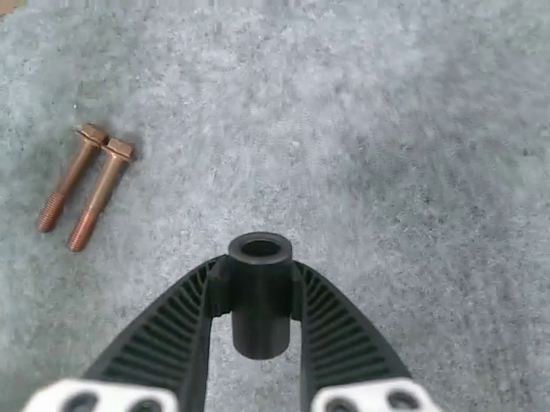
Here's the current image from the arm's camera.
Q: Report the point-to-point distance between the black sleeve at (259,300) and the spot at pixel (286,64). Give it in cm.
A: 16.4
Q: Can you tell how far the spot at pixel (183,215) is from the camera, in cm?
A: 23.6
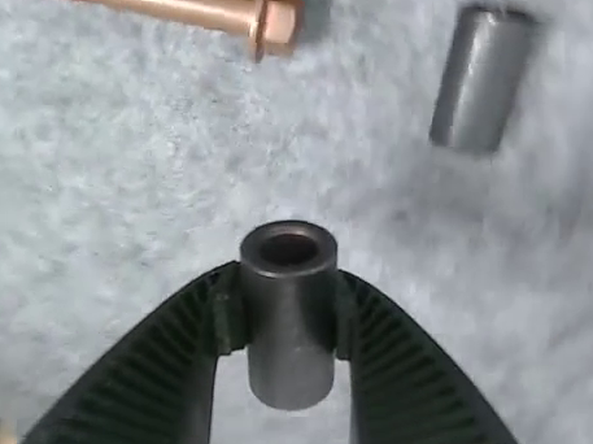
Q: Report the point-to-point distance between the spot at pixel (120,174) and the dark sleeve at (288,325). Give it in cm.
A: 7.8
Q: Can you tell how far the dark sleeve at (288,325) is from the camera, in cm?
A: 11.9
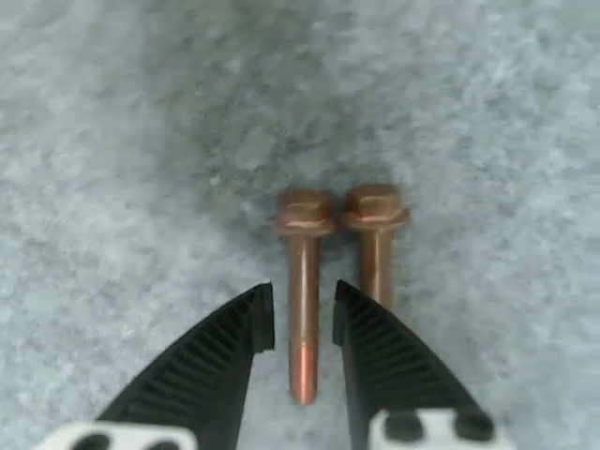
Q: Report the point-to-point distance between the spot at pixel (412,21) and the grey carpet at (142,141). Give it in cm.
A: 8.8
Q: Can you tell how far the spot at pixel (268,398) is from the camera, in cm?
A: 15.6
